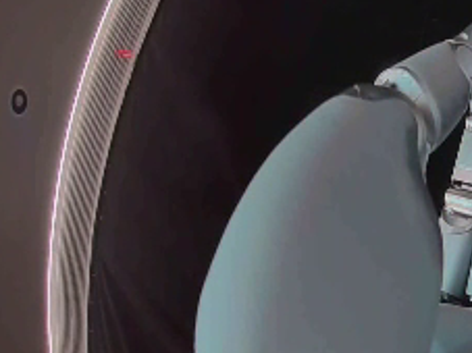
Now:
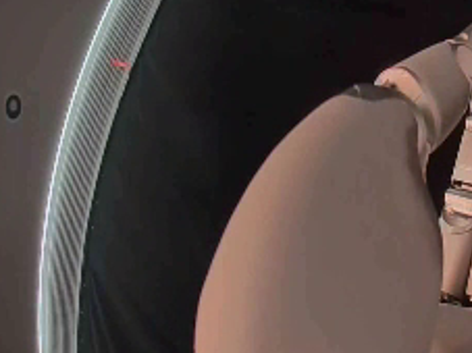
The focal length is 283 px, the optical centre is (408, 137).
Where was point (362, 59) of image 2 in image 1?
[368, 37]
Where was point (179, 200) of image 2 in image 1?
[187, 186]
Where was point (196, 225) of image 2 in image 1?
[204, 209]
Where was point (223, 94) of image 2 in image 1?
[229, 78]
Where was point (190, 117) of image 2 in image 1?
[196, 103]
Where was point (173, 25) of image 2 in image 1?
[177, 14]
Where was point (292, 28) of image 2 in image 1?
[297, 9]
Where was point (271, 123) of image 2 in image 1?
[278, 104]
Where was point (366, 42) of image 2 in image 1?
[372, 21]
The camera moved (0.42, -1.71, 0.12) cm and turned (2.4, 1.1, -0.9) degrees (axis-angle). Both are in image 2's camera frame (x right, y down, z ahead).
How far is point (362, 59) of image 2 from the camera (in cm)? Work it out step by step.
Match in image 1: (368, 37)
Lens distortion: too large to triangulate
Depth by eye: about 74.9 cm
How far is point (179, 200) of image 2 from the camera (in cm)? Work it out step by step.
Match in image 1: (187, 186)
Lens distortion: too large to triangulate
Depth by eye: about 75.6 cm
